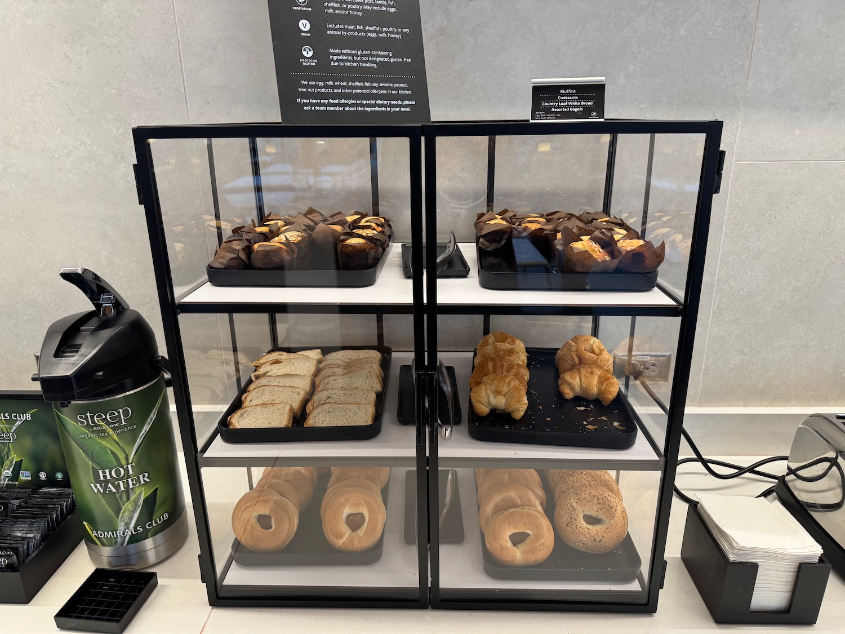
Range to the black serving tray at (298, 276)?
948 millimeters
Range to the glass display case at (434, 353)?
956 millimeters
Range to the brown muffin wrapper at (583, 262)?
921 millimeters
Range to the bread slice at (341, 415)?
1026 millimeters
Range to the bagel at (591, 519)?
1057 millimeters
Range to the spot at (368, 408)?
1038 millimeters
